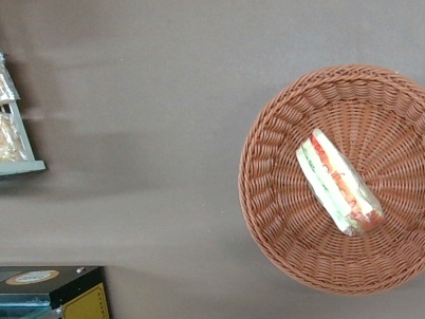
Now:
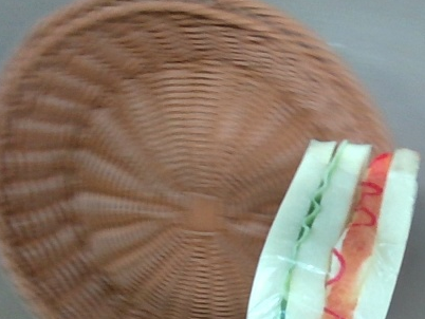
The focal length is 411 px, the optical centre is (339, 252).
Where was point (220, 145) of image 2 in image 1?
[349, 145]
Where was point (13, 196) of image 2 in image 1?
[255, 203]
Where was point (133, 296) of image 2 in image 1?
[319, 247]
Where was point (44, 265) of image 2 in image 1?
[274, 238]
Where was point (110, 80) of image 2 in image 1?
[287, 128]
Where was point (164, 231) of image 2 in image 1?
hidden
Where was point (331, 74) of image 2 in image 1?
[407, 87]
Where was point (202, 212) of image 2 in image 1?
hidden
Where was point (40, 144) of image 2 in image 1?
[261, 172]
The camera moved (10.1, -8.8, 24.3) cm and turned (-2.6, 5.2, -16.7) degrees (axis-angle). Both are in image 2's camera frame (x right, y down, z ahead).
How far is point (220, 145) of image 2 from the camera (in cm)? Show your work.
Same point in image 1: (349, 145)
Lens distortion: small
Corrected for the turn = (349, 145) rotated by (2.6, -5.2, 16.7) degrees = (346, 127)
Parallax in x = 346 − 220 = 126 px
Pixels from centre = 346 − 339 = 7 px
Depth = (focal length × move right − pixels from centre × move ahead) ÷ parallax = (411 × 10.1 − 7 × 24.3) ÷ 126 = (4151.1 − 170.1) ÷ 126 = 3981 ÷ 126 = 31.6 cm
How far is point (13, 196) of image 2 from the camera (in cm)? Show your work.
Same point in image 1: (255, 203)
Lens distortion: small
Corrected for the turn = (255, 203) rotated by (2.6, -5.2, 16.7) degrees = (236, 155)
Parallax in x = 236 − 13 = 223 px
Pixels from centre = 236 − 339 = -103 px
Depth = (focal length × move right − pixels from centre × move ahead) ÷ parallax = (411 × 10.1 − (-103) × 24.3) ÷ 223 = (4151.1 − (-2502.9)) ÷ 223 = 6654 ÷ 223 = 29.8 cm
